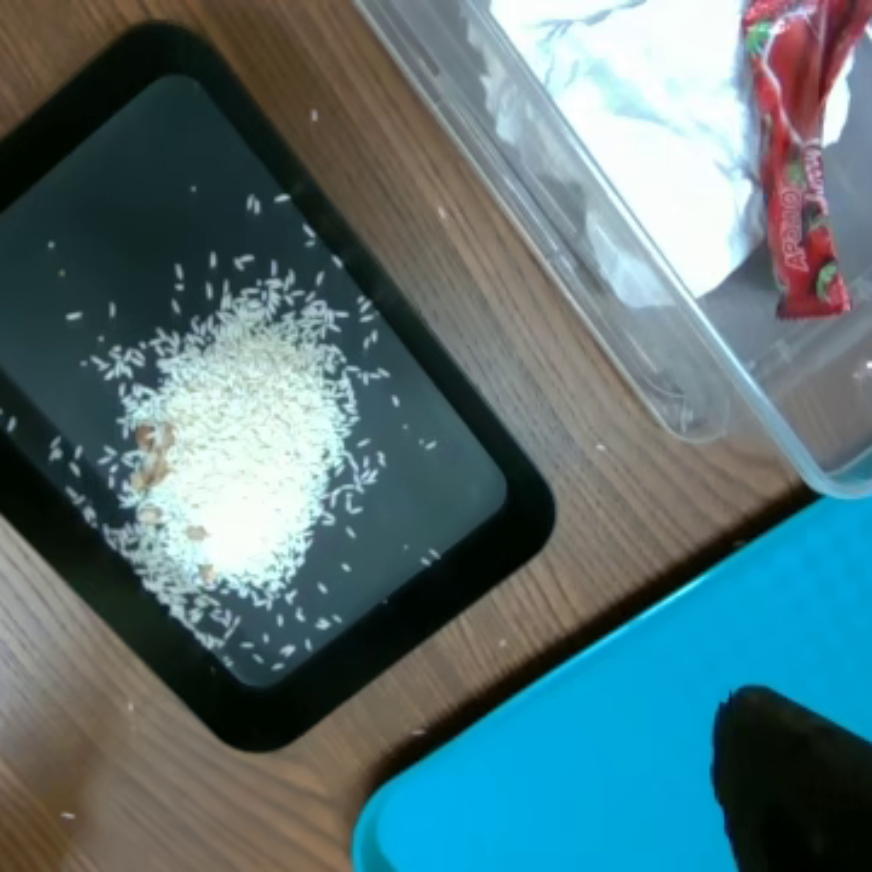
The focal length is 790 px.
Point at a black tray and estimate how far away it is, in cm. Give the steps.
Position in the image: (102, 202)
Opposite edges: (34, 547), (371, 259)
Span in pixels = √((371 - 34)² + (547 - 259)²) = 443 px
True span ≈ 20.6 cm
Depth = focal length × true span / span in pixels = 790 × 20.6 / 443 = 36.7 cm
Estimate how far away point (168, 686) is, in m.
0.390
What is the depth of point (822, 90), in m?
0.321
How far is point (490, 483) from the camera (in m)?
0.382
